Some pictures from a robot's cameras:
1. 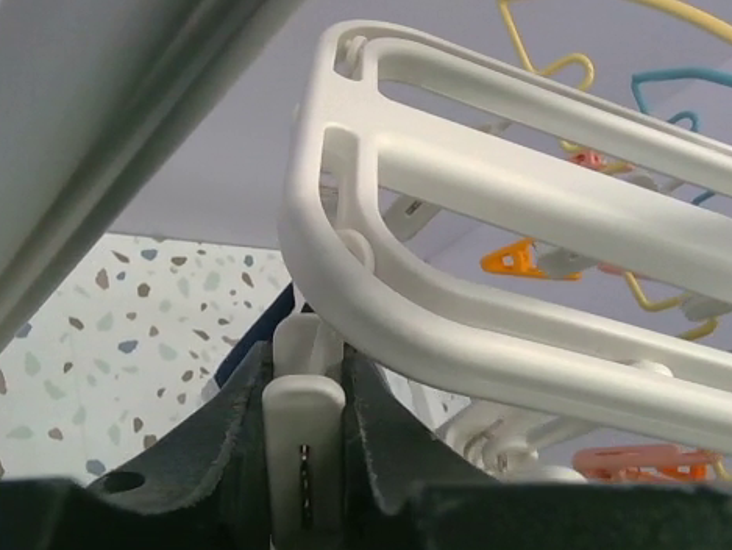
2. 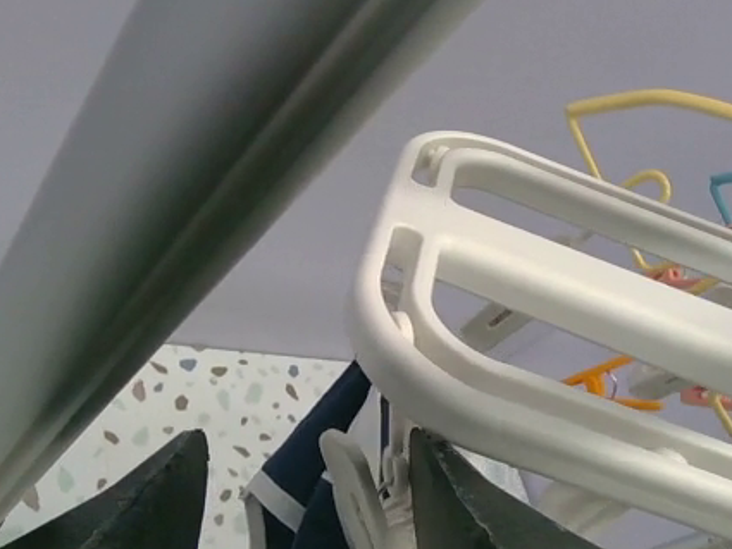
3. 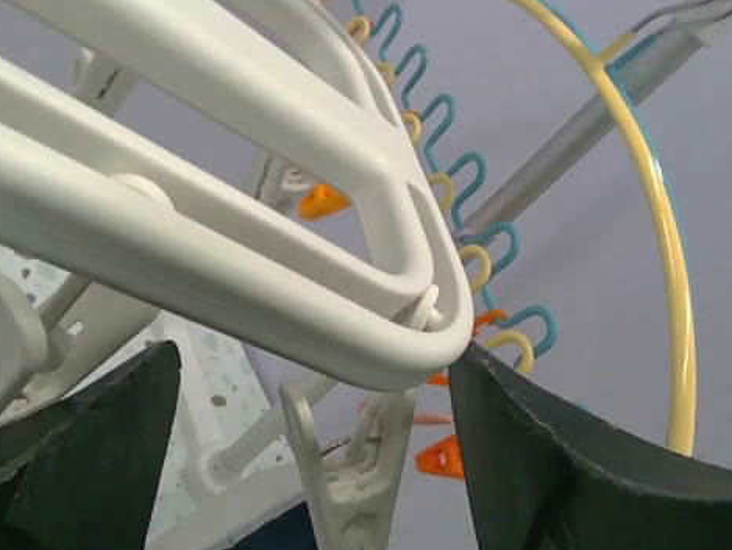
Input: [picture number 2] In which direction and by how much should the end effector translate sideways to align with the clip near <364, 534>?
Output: right 1.2 cm
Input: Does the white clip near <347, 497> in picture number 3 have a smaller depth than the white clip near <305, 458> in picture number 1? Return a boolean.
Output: false
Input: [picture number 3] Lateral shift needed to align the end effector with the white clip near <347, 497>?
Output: right 0.8 cm
